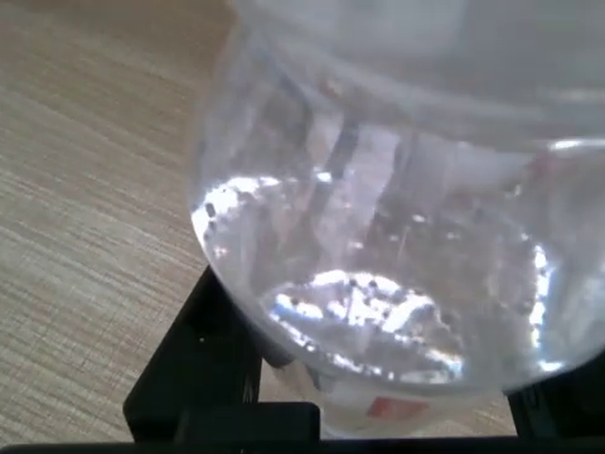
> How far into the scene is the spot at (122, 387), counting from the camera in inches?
Around 7.2 in.
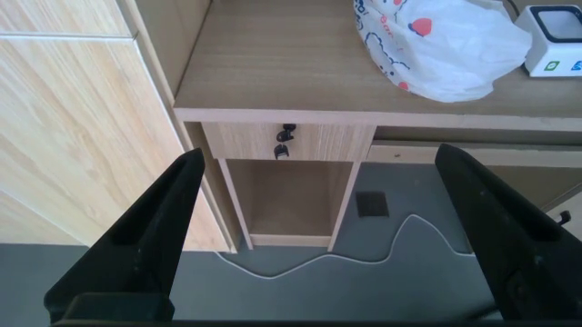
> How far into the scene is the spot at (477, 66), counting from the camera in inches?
Around 16.2 in.
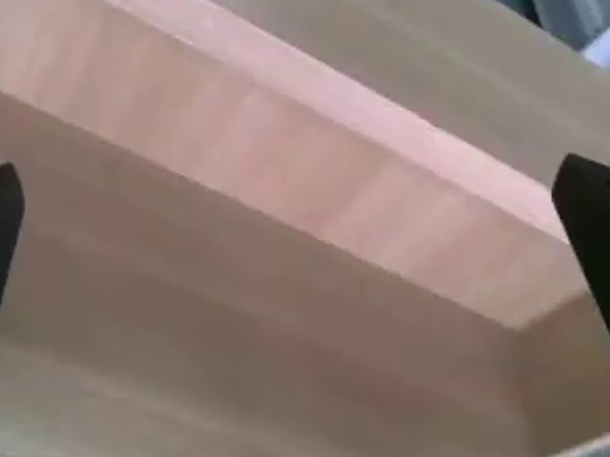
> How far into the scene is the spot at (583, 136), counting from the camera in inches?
Around 13.6 in.
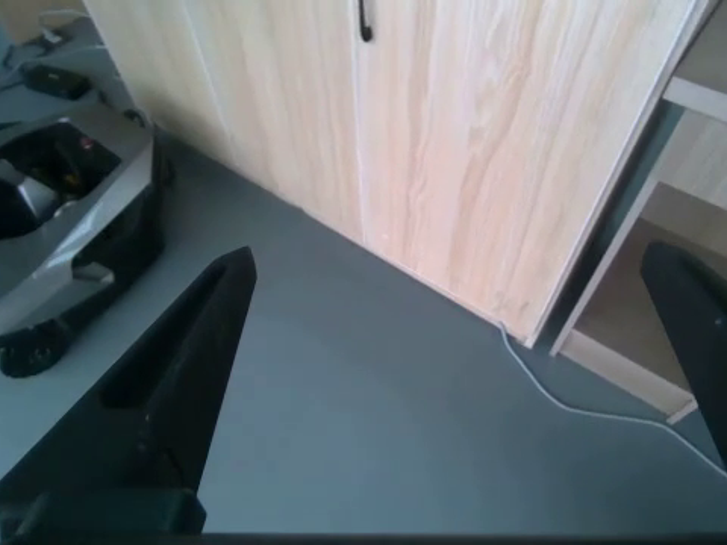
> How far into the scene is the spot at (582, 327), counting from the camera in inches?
Around 38.3 in.
